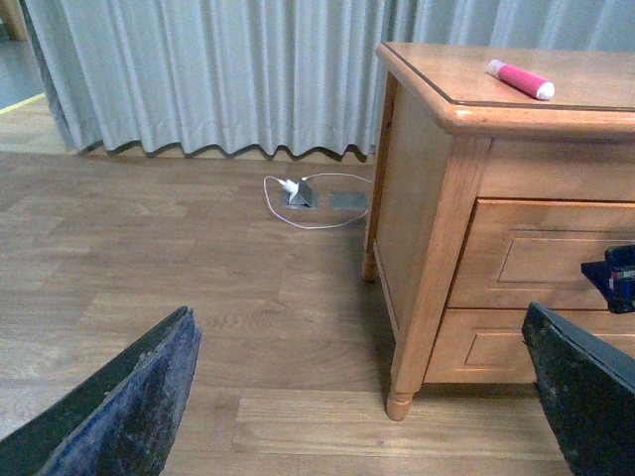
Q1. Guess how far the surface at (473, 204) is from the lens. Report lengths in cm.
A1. 41 cm

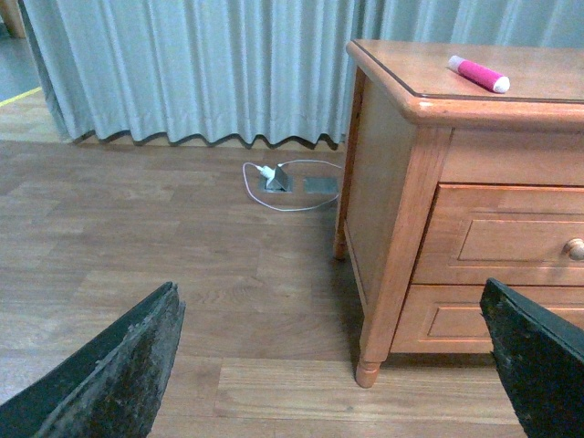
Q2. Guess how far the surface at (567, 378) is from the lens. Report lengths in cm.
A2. 7 cm

